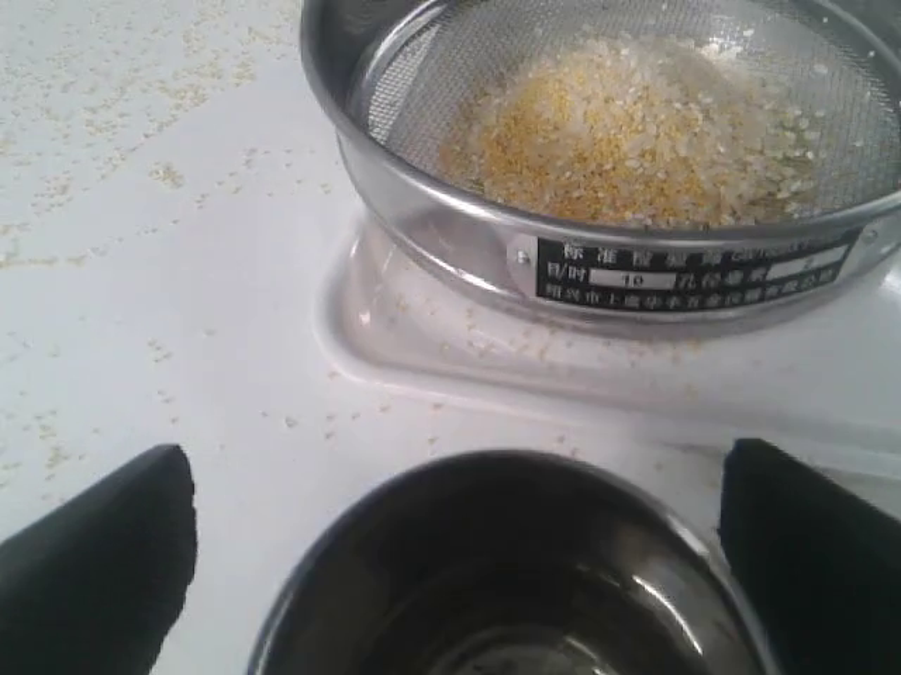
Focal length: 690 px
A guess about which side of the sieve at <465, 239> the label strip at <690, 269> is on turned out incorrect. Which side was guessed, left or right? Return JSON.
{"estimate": "left"}
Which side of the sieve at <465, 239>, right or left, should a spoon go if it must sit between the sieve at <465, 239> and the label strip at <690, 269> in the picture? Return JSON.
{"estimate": "right"}
